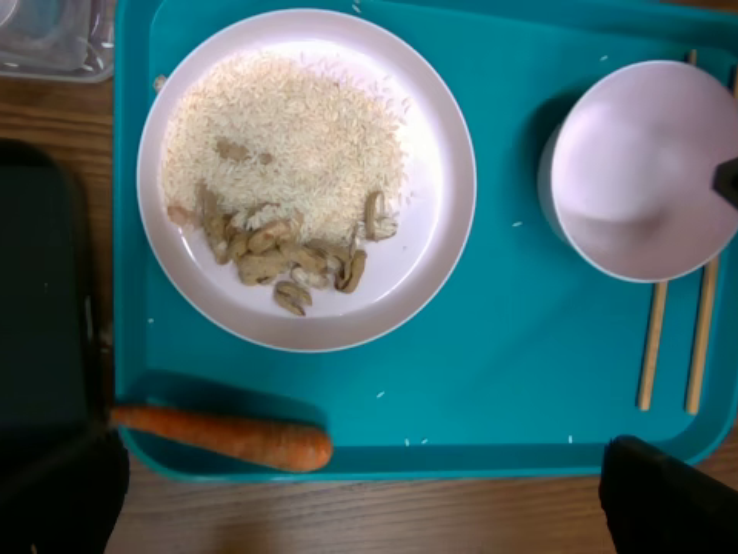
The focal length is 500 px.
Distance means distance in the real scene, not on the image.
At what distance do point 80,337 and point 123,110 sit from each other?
12.6 cm

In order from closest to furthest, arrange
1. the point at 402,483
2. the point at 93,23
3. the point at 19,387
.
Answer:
1. the point at 93,23
2. the point at 19,387
3. the point at 402,483

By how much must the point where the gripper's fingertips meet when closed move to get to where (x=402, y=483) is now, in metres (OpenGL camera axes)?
(0.024, -0.105, -0.241)

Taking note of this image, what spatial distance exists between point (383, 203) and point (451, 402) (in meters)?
0.14

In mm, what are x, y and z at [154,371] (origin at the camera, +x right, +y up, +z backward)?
(-127, -56, -294)

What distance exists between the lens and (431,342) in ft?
1.05

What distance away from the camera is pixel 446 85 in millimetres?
275

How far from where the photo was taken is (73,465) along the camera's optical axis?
7.8 cm

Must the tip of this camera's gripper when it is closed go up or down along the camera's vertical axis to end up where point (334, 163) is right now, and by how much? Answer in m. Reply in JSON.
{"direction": "up", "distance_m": 0.098}

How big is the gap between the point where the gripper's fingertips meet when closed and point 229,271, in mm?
207

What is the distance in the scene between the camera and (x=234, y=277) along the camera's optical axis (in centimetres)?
28.5

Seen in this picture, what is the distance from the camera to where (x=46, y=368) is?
0.930 ft

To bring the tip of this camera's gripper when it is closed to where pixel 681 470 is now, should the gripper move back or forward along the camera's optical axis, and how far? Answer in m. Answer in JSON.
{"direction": "back", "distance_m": 0.019}

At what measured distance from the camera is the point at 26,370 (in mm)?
281

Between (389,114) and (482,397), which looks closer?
(389,114)

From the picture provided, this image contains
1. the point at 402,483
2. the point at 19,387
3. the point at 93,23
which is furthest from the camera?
the point at 402,483

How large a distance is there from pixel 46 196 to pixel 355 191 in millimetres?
170

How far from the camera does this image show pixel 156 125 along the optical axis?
10.20 inches

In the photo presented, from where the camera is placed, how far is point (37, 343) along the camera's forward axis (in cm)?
28.0

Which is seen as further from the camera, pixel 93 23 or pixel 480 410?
pixel 480 410

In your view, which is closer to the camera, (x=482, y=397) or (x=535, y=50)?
(x=535, y=50)

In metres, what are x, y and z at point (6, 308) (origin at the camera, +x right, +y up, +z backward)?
(-0.202, -0.018, -0.275)

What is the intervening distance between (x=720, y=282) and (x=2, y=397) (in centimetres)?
46.4

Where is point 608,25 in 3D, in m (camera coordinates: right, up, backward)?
(0.146, 0.153, -0.303)

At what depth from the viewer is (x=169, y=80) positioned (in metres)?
0.25

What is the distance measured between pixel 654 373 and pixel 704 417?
0.06 metres

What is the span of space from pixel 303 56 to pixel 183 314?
16.2 cm
